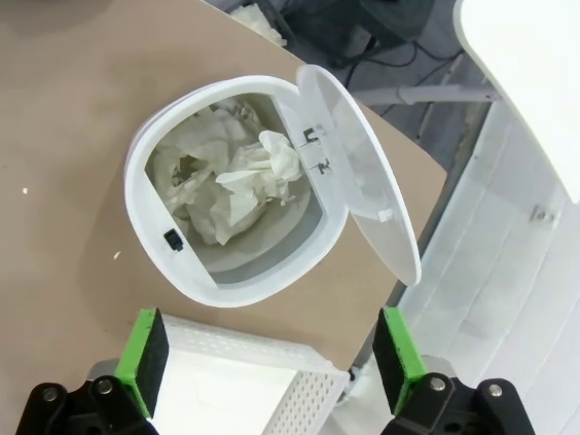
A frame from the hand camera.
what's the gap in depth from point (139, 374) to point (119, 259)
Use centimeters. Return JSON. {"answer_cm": 22.2}
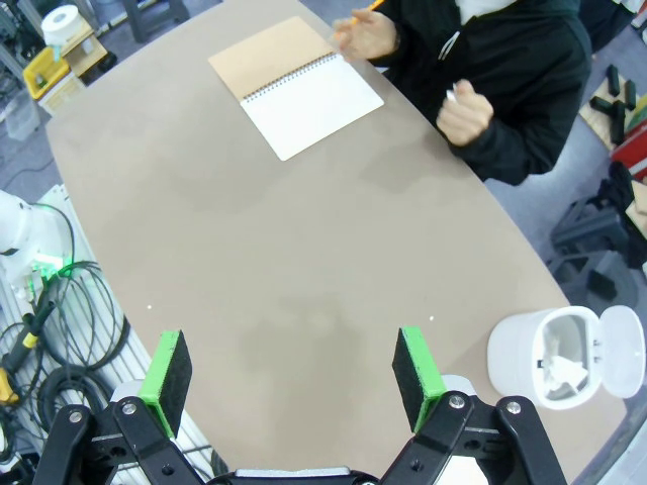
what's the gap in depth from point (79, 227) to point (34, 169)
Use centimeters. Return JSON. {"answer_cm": 84.1}
